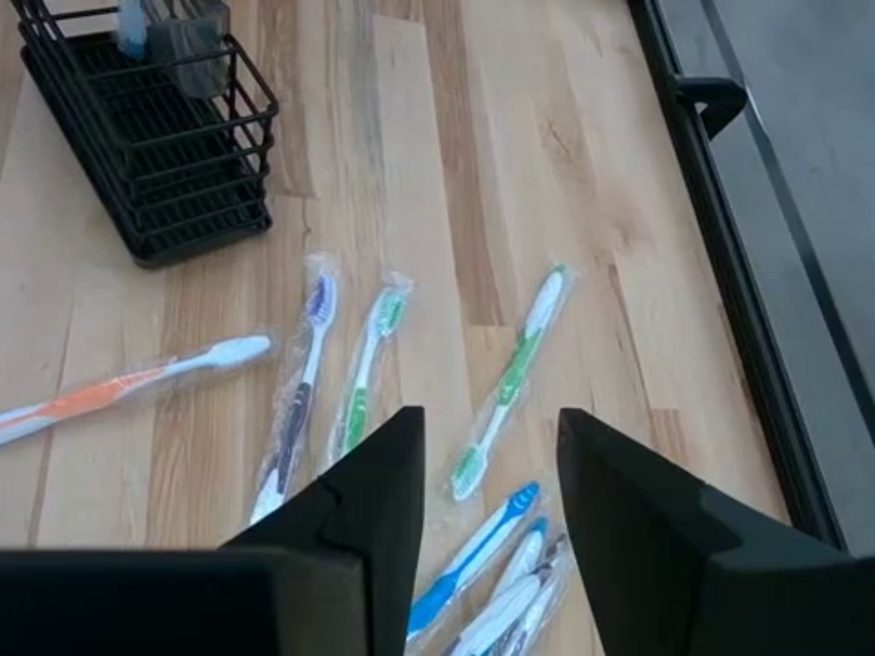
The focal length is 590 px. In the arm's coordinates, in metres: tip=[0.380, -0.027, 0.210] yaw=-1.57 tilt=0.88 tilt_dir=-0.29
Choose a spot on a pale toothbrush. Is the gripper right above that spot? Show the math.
Pale toothbrush: pixel (323, 297)
Where the gripper would land: (314, 553)
Gap right in the image ≈ -0.010 m
Gap up in the image ≈ 0.139 m
Image right, in the arm's axes = (cos(yaw), sin(yaw)) = (cos(-1.57), sin(-1.57)) = (0.001, -1.000)
Image up, in the arm's axes = (-sin(yaw), cos(yaw)) = (1.000, 0.001)
Move = gap right × image right + gap up × image up = -0.010 × (0.001, -1.000) + 0.139 × (1.000, 0.001) = (0.139, 0.010) m
New position = tip + move = (0.380, -0.027) + (0.139, 0.010) = (0.519, -0.017) m
Distance to move = √(0.139² + 0.010²) = 0.139 m
Lined up (within 0.02 m)? 0.139 ≥ 0.02, so no
